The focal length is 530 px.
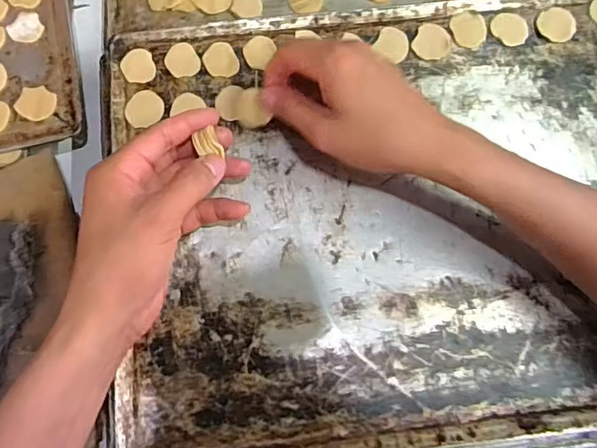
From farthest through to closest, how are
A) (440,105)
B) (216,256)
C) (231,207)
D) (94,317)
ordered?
(440,105) > (216,256) > (231,207) > (94,317)

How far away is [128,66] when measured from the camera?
1.353 ft

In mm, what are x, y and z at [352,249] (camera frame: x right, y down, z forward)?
(38, 16, 412)

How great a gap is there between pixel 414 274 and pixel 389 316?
36mm

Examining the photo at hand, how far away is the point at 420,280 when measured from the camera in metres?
0.414

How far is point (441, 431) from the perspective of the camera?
1.295 feet

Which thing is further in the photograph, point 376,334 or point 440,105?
point 440,105

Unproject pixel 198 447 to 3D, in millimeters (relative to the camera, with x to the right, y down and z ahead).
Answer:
(-67, 141, 375)

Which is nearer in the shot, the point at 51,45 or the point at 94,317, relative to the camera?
the point at 94,317

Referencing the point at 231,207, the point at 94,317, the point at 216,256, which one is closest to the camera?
the point at 94,317

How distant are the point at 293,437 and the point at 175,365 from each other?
0.091 m

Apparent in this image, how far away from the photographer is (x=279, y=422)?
384 mm

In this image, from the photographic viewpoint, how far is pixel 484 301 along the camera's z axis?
41.7 cm

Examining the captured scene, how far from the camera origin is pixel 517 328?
0.416 meters

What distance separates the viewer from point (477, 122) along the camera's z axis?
17.60 inches

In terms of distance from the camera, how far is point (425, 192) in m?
0.425

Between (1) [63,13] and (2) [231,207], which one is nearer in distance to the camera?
(2) [231,207]

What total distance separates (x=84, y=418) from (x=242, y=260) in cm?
14.3

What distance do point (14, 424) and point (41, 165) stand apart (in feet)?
0.614

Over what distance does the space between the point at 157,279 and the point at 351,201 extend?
166 mm

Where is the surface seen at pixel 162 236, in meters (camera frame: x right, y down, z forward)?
(-0.081, 0.006, 0.315)

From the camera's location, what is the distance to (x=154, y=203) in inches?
12.41
